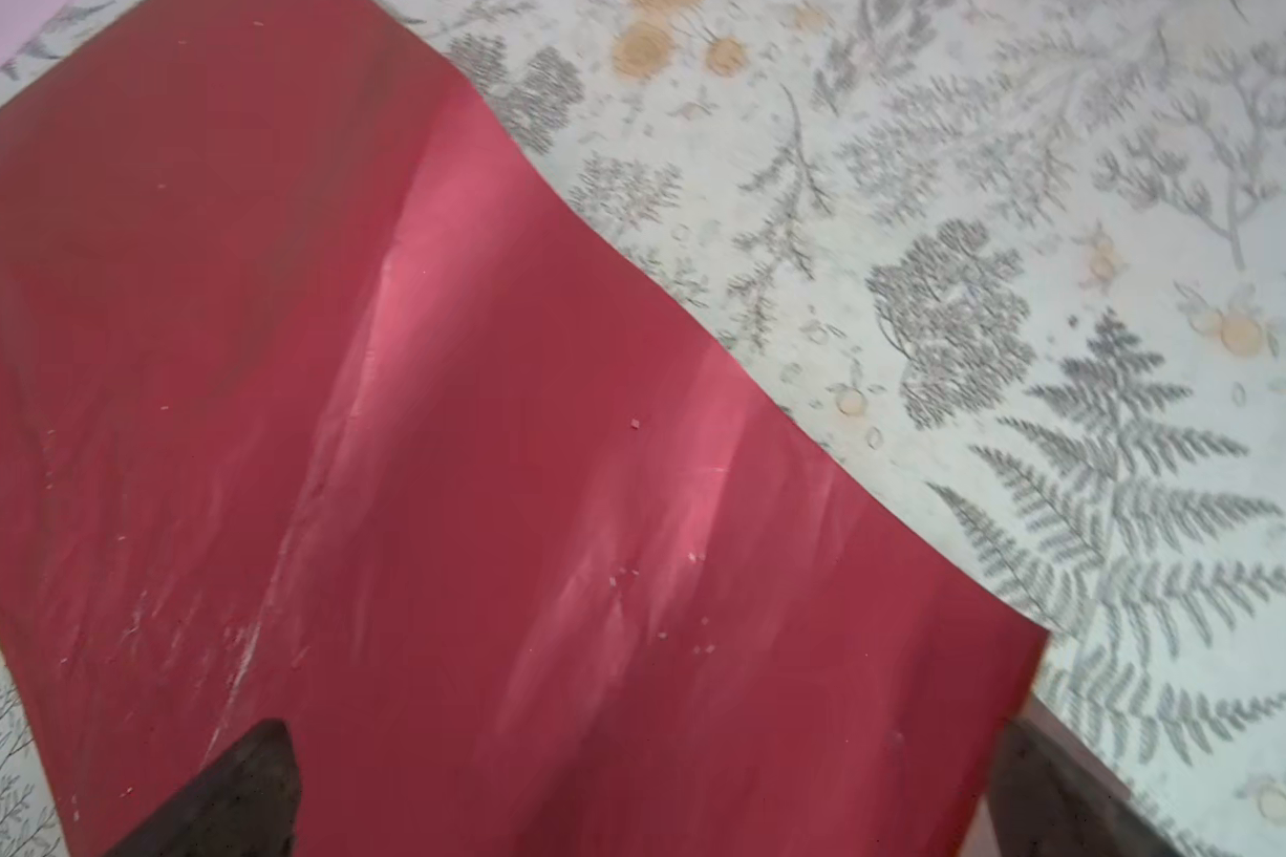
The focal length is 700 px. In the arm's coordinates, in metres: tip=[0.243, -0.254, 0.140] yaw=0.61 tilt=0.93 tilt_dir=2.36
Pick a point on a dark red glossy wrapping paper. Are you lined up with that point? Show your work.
Dark red glossy wrapping paper: at (358, 468)
Spot straight below the gripper: (743, 729)
Error right in the picture ≈ -0.140 m
Error up in the picture ≈ 0.084 m
Picture right, in the arm's axes = (cos(yaw), sin(yaw)) = (cos(0.61), sin(0.61)) = (0.820, 0.573)
Picture up, in the arm's axes = (-sin(yaw), cos(yaw)) = (-0.573, 0.820)
Move = error right * picture right + error up * picture up = -0.140 * (0.820, 0.573) + 0.084 * (-0.573, 0.820) = (-0.163, -0.011) m
Target = tip + move = (0.243, -0.254) + (-0.163, -0.011) = (0.080, -0.265) m
Length of the move = sqrt((-0.163)^2 + (-0.011)^2) = 0.163 m
Lined up (within 0.02 m)? 0.163 >= 0.02, so no
